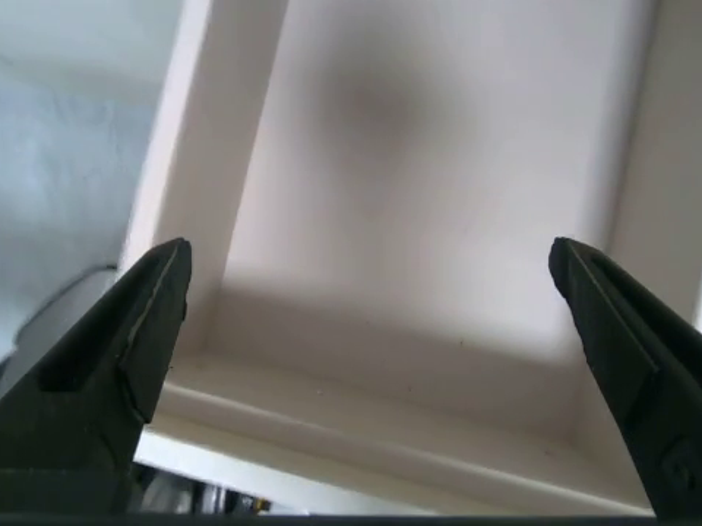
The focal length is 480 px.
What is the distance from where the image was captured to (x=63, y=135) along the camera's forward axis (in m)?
0.835

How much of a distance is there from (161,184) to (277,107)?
6.41 inches

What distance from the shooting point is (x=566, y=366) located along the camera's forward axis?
381 mm

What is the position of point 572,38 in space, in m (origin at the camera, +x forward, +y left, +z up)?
(0.414, -0.191, 0.194)

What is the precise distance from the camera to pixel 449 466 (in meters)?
0.266

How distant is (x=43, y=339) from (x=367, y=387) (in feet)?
1.536

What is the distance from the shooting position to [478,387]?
0.390 m

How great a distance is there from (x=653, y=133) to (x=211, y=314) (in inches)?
14.75

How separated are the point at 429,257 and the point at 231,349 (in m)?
0.190

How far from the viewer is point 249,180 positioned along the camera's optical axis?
439 millimetres

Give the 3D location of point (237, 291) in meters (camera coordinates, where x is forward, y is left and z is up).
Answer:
(0.427, 0.102, -0.026)

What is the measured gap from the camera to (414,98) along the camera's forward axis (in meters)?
0.426

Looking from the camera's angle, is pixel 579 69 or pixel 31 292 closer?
pixel 579 69

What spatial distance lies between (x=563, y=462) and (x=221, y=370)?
24.9cm

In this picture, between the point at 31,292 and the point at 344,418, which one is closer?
the point at 344,418

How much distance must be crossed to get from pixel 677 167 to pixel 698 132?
2.3cm

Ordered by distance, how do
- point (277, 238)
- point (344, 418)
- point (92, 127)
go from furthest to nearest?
1. point (92, 127)
2. point (277, 238)
3. point (344, 418)

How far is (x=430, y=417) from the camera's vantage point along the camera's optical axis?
36.0 centimetres

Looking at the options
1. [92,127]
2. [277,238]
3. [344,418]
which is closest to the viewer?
[344,418]

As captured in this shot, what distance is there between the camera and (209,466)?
0.246 meters

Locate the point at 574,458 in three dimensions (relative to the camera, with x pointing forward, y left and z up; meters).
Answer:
(0.326, -0.151, -0.132)

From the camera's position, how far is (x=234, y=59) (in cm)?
37.3

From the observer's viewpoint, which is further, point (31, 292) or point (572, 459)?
point (31, 292)
